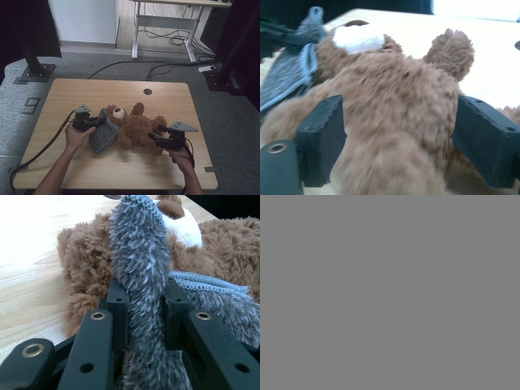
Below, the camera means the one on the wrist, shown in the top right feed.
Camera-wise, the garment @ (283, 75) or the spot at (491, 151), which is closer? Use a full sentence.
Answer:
From the camera's viewpoint, the closer of the garment @ (283, 75) and the spot at (491, 151) is the spot at (491, 151).
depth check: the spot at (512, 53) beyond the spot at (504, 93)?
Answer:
Yes.
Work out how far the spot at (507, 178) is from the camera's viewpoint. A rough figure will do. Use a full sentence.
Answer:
The spot at (507, 178) is at a depth of 0.07m.
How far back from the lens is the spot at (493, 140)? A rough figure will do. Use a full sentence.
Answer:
The z-distance from the camera to the spot at (493, 140) is 0.07m.
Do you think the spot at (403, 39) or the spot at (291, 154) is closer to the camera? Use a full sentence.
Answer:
Of the spot at (403, 39) and the spot at (291, 154), the lower depth value goes to the spot at (291, 154).
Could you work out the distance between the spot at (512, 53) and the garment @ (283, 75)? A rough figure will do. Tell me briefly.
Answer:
Straight-line distance, the spot at (512, 53) to the garment @ (283, 75): 0.36m.
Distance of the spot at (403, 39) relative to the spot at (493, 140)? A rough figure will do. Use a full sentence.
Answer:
The distance of the spot at (493, 140) from the spot at (403, 39) is about 0.40m.
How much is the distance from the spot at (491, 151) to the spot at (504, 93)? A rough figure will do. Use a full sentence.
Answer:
Measured in 3D, the distance from the spot at (491, 151) to the spot at (504, 93) is 0.23m.
